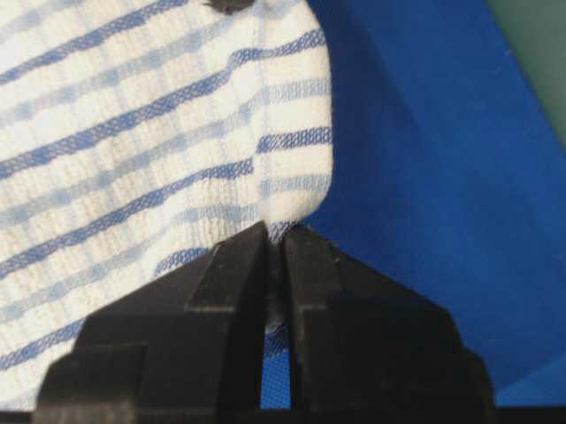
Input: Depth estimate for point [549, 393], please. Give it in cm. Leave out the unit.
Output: 19.3
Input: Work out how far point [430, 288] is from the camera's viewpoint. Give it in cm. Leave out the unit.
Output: 19.7
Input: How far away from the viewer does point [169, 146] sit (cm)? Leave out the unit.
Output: 17.9
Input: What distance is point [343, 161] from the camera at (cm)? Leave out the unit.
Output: 20.3
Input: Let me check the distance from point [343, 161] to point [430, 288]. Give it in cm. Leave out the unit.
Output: 5.3
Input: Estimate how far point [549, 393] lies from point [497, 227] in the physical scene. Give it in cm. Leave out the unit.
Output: 5.9
